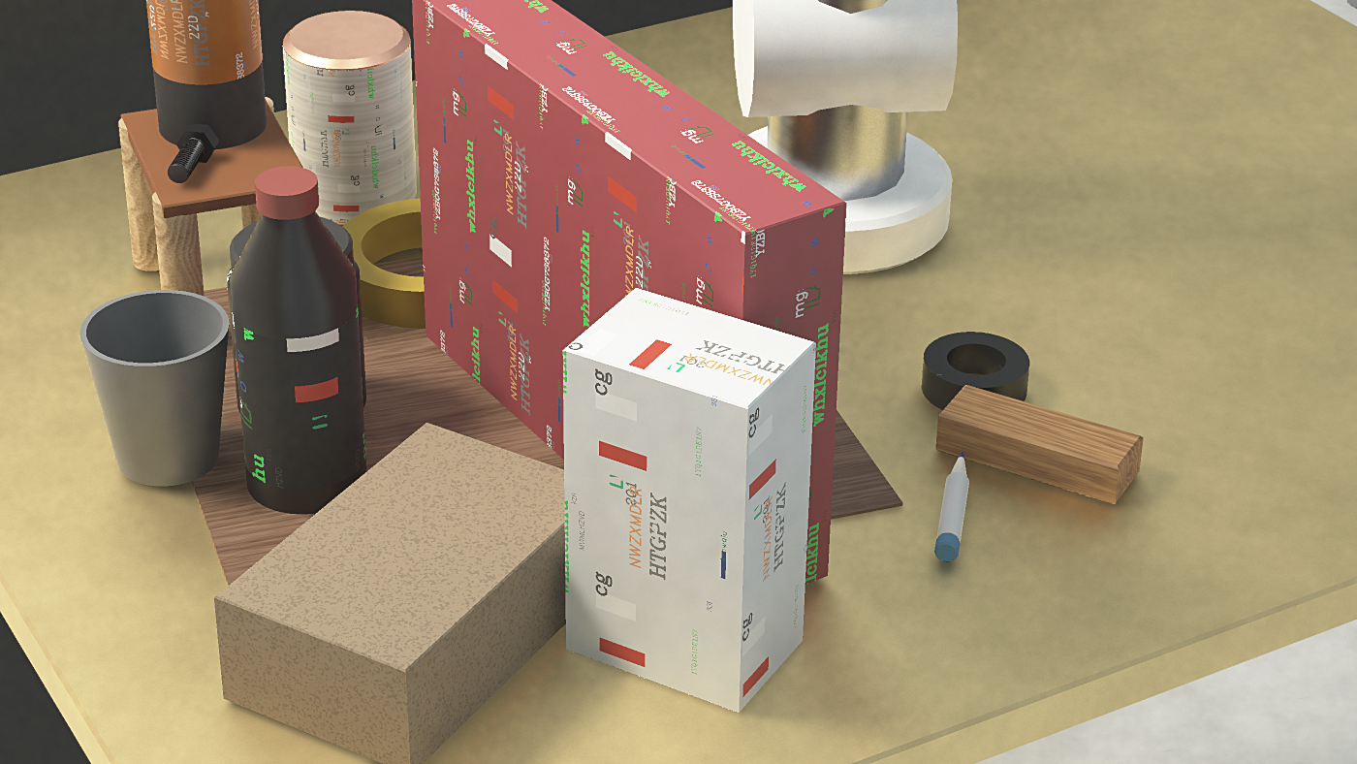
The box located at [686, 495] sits 4.1 feet from the camera.
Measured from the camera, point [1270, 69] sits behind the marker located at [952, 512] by 1.5 feet.
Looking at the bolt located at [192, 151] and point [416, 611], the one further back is the bolt located at [192, 151].
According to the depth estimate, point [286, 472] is 4.6 feet from the camera.
